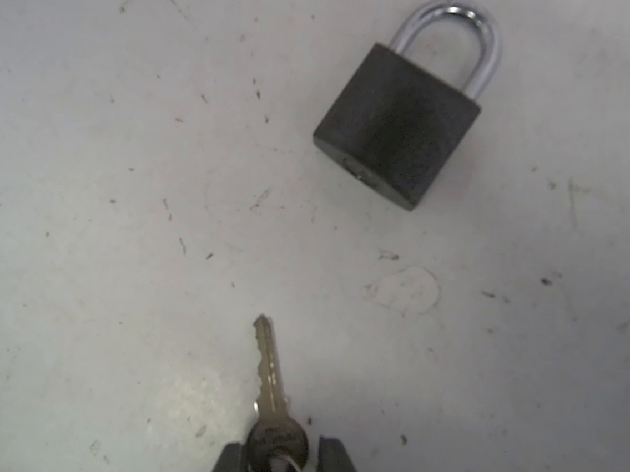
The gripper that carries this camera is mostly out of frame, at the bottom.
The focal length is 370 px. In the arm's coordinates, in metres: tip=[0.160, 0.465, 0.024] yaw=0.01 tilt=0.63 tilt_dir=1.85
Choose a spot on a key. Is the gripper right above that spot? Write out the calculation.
Key: at (276, 436)
Spot straight below the gripper: (278, 455)
Gap right in the image ≈ -0.001 m
Gap up in the image ≈ 0.004 m
Image right, in the arm's axes = (cos(yaw), sin(yaw)) = (cos(0.01), sin(0.01)) = (1.000, 0.010)
Image up, in the arm's axes = (-sin(yaw), cos(yaw)) = (-0.010, 1.000)
Move = gap right × image right + gap up × image up = -0.001 × (1.000, 0.010) + 0.004 × (-0.010, 1.000) = (-0.001, 0.004) m
Goal = tip + move = (0.160, 0.465) + (-0.001, 0.004) = (0.159, 0.469) m
Length of the move = √((-0.001)² + 0.004²) = 0.004 m
Lined up (within 0.02 m)? 0.004 < 0.02, so yes
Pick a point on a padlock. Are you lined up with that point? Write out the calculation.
Padlock: at (398, 120)
Spot straight below the gripper: (278, 455)
Gap right in the image ≈ 0.032 m
Gap up in the image ≈ 0.079 m
Image right, in the arm's axes = (cos(yaw), sin(yaw)) = (cos(0.01), sin(0.01)) = (1.000, 0.010)
Image up, in the arm's axes = (-sin(yaw), cos(yaw)) = (-0.010, 1.000)
Move = gap right × image right + gap up × image up = 0.032 × (1.000, 0.010) + 0.079 × (-0.010, 1.000) = (0.031, 0.079) m
Goal = tip + move = (0.160, 0.465) + (0.031, 0.079) = (0.191, 0.544) m
Length of the move = √(0.031² + 0.079²) = 0.085 m
Lined up (within 0.02 m)? 0.085 ≥ 0.02, so no
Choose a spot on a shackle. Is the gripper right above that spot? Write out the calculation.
Shackle: at (447, 6)
Spot straight below the gripper: (278, 455)
Gap right in the image ≈ 0.048 m
Gap up in the image ≈ 0.115 m
Image right, in the arm's axes = (cos(yaw), sin(yaw)) = (cos(0.01), sin(0.01)) = (1.000, 0.010)
Image up, in the arm's axes = (-sin(yaw), cos(yaw)) = (-0.010, 1.000)
Move = gap right × image right + gap up × image up = 0.048 × (1.000, 0.010) + 0.115 × (-0.010, 1.000) = (0.047, 0.115) m
Goal = tip + move = (0.160, 0.465) + (0.047, 0.115) = (0.207, 0.580) m
Length of the move = √(0.047² + 0.115²) = 0.124 m
Lined up (within 0.02 m)? 0.124 ≥ 0.02, so no
